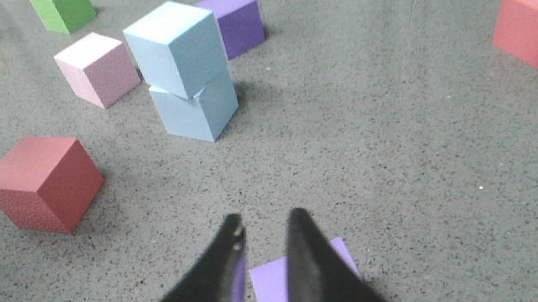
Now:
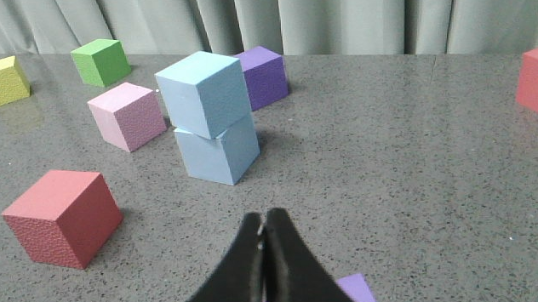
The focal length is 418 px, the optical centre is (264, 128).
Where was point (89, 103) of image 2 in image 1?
[56, 58]
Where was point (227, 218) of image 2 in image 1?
[210, 176]
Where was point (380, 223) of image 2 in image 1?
[358, 176]
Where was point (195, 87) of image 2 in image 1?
[167, 46]
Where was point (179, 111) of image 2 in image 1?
[152, 71]
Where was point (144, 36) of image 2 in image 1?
out of view
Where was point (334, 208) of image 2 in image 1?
[314, 163]
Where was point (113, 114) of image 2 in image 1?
[83, 70]
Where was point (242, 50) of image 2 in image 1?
out of view
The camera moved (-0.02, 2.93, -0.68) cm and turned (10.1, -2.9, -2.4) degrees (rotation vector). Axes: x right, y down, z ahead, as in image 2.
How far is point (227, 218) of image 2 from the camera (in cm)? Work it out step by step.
Same point in image 1: (210, 176)
Lens distortion: small
Without the rotation = (210, 176) rotated by (-10.1, 2.9, 2.4) degrees = (226, 251)
Parallax in y = 251 - 218 = 33 px
Pixels from centre = 251 - 128 = 123 px
Depth = (focal length * move down - pixels from centre * move ahead) / parallax = (418 * 2.93 - 123 * (-0.68)) / 33 = (1224.74 - (-83.64)) / 33 = 1308.38 / 33 = 39.6 cm
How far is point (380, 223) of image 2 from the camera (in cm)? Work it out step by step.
Same point in image 1: (358, 176)
Lens distortion: small
Without the rotation = (358, 176) rotated by (-10.1, 2.9, 2.4) degrees = (381, 259)
Parallax in y = 259 - 223 = 36 px
Pixels from centre = 259 - 128 = 131 px
Depth = (focal length * move down - pixels from centre * move ahead) / parallax = (418 * 2.93 - 131 * (-0.68)) / 36 = (1224.74 - (-89.08)) / 36 = 1313.82 / 36 = 36.5 cm
